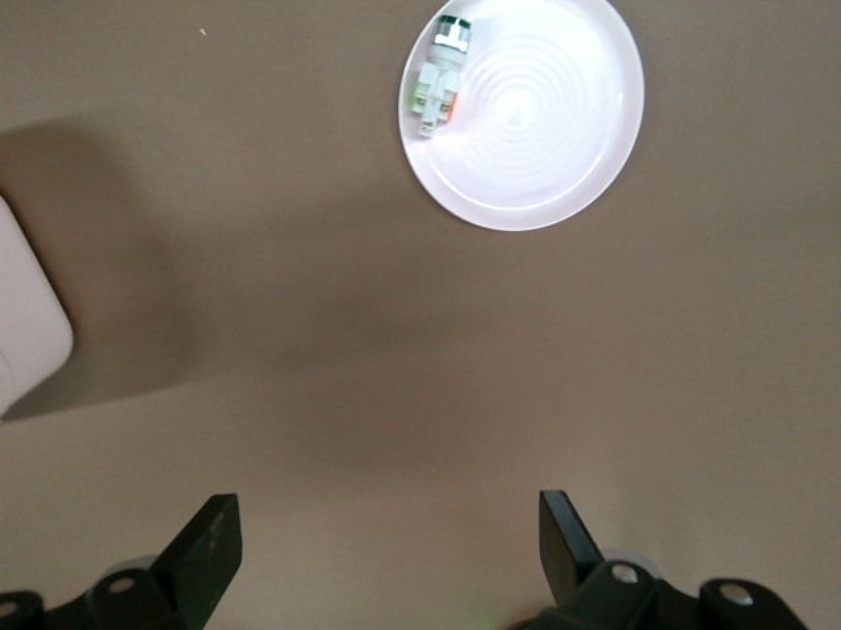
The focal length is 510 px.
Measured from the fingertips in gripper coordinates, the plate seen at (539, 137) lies 11 centimeters to the right, 17 centimeters up and 26 centimeters forward.
